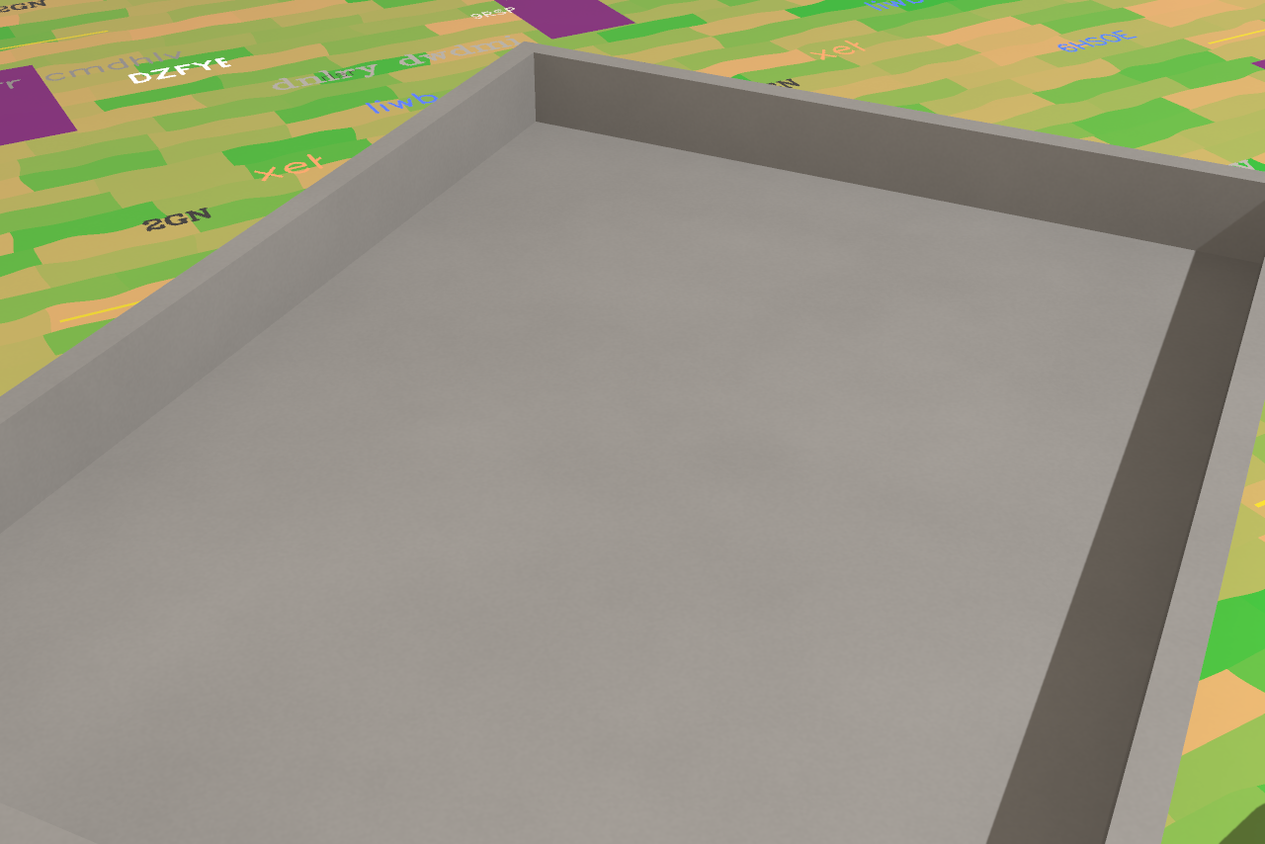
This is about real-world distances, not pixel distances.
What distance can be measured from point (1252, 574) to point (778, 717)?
8.6 centimetres

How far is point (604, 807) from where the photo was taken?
0.204 metres

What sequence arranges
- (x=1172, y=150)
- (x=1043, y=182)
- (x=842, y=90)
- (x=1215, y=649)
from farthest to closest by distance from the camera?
(x=842, y=90) > (x=1172, y=150) > (x=1043, y=182) > (x=1215, y=649)

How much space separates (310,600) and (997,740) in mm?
103

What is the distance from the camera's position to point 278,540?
250mm

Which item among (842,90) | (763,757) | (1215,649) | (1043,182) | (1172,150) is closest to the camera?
(763,757)

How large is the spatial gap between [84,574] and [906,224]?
0.189 meters

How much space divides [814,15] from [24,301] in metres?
0.249

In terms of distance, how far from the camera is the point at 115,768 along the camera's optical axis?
20.9cm

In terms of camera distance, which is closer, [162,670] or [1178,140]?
[162,670]

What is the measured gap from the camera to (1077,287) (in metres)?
0.321

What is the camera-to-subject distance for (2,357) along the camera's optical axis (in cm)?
30.2

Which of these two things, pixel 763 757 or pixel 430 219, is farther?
pixel 430 219

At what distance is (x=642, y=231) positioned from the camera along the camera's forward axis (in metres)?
0.341

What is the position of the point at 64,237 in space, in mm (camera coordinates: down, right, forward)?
(-40, -124, 343)

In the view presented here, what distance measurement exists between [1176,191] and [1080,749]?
0.159 meters

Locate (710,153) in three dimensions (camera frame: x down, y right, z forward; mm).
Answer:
(-64, 19, 374)

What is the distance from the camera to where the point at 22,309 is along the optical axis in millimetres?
317

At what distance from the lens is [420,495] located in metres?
0.260

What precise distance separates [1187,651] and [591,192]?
192 millimetres

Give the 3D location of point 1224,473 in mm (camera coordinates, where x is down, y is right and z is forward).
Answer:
(8, 89, 236)

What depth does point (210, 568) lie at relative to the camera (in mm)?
244

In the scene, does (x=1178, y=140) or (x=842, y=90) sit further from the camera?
(x=842, y=90)
